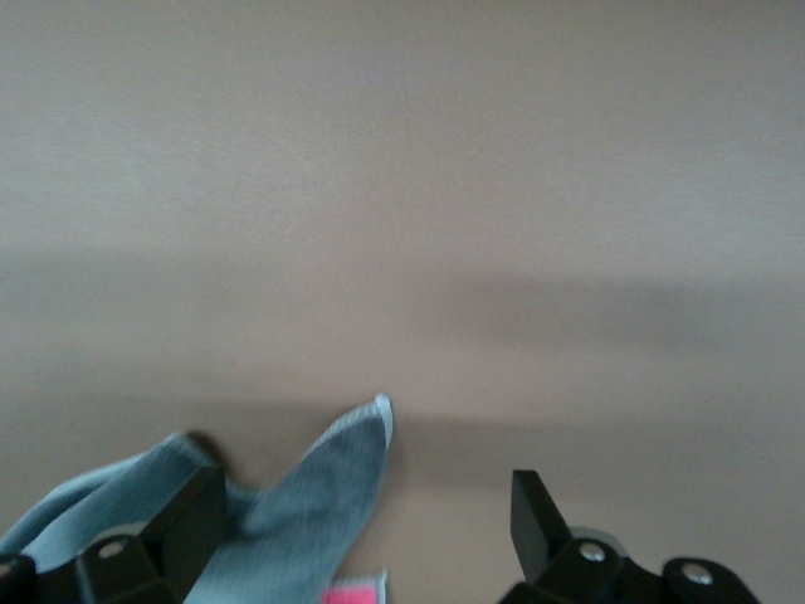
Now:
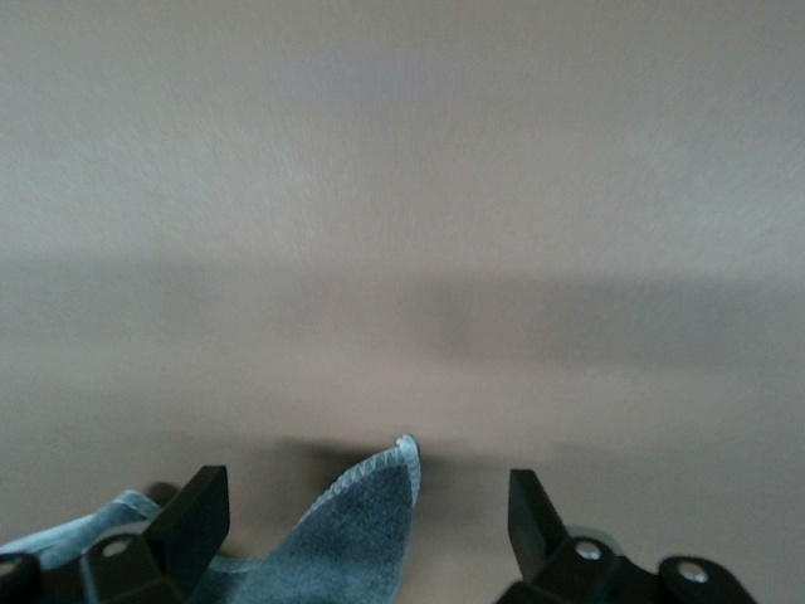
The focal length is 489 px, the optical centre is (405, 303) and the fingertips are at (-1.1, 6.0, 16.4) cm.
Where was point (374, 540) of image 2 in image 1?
[356, 471]
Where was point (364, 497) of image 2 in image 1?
[349, 439]
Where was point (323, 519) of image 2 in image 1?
[319, 455]
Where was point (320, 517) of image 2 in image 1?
[316, 455]
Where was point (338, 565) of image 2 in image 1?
[331, 487]
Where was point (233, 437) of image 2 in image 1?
[249, 395]
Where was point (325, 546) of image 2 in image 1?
[319, 476]
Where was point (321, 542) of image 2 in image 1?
[316, 473]
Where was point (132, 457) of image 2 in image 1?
[174, 410]
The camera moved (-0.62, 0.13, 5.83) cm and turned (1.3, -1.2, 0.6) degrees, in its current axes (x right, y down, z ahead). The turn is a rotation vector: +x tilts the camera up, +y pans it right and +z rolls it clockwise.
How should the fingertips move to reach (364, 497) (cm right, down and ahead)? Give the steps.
Match in image 1: (349, 439)
Lens distortion: small
Without the rotation = (349, 439) rotated by (-1.3, 1.2, -0.6) degrees = (361, 451)
Disparity in y = 451 - 497 = -46 px
Pixels from centre = 451 - 303 = 148 px
Depth = (focal length * move down - pixels from centre * move ahead) / disparity = (489 * 0.13 - 148 * 5.83) / (-46) = (63.57 - 862.84) / (-46) = -799.27 / (-46) = 17.4 cm
Right of the camera = (x - centre x) * depth / focal length = (364 - 405) * 17.4 / 489 = -1.5 cm
Down from the camera = (y - centre y) * depth / focal length = (497 - 303) * 17.4 / 489 = 6.9 cm
Offset = (right, down, depth) - fingertips = (-1.5, 6.9, 17.4) - (-1.1, 6.0, 16.4) = (-0.4, 0.9, 1.0) cm
Between the fingers? maybe
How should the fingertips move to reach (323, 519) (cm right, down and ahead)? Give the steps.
Match in image 1: (319, 455)
Lens distortion: small
Without the rotation = (319, 455) rotated by (-1.3, 1.2, -0.6) degrees = (331, 468)
Disparity in y = 468 - 519 = -51 px
Pixels from centre = 468 - 303 = 165 px
Depth = (focal length * move down - pixels from centre * move ahead) / disparity = (489 * 0.13 - 165 * 5.83) / (-51) = (63.57 - 961.95) / (-51) = -898.38 / (-51) = 17.6 cm
Right of the camera = (x - centre x) * depth / focal length = (323 - 405) * 17.6 / 489 = -3.0 cm
Down from the camera = (y - centre y) * depth / focal length = (519 - 303) * 17.6 / 489 = 7.8 cm
Offset = (right, down, depth) - fingertips = (-3.0, 7.8, 17.6) - (-1.1, 6.0, 16.4) = (-1.9, 1.8, 1.2) cm
Between the fingers? no
